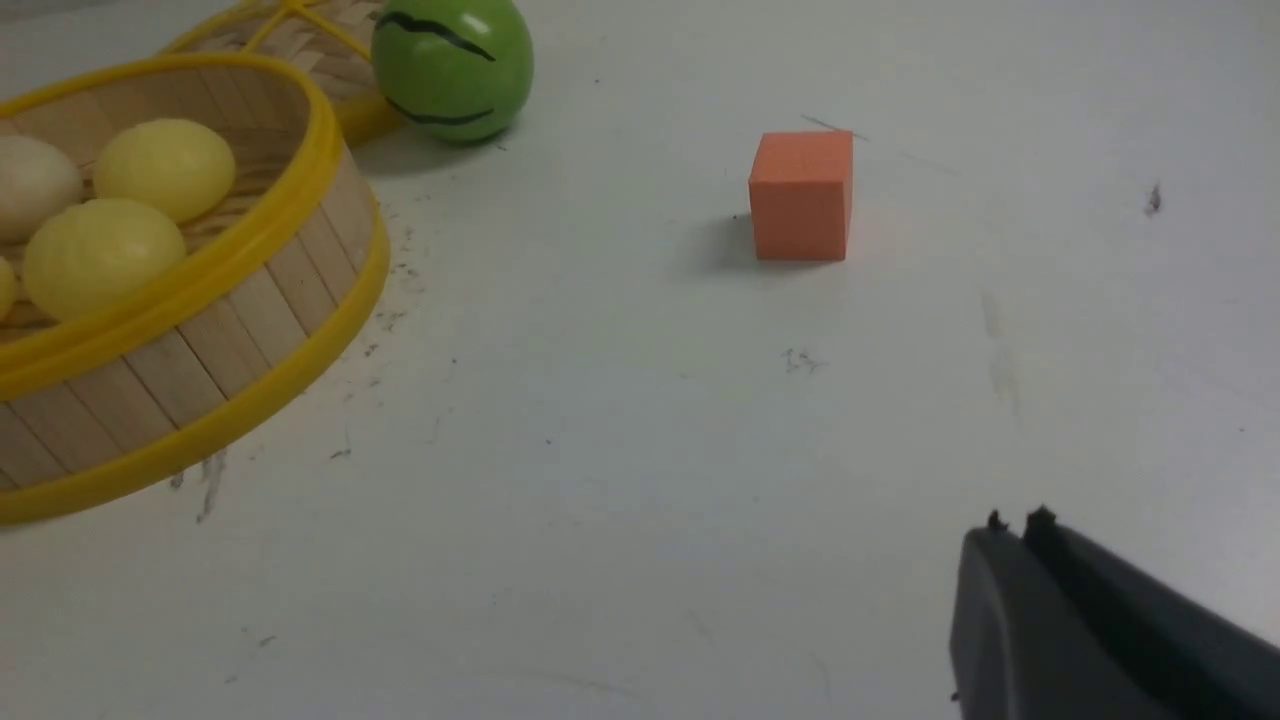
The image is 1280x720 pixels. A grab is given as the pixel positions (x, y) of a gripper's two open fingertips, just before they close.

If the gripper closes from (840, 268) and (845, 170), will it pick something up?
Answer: Yes

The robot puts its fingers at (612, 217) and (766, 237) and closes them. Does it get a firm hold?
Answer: No

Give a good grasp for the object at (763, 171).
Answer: [[734, 217], [882, 215]]

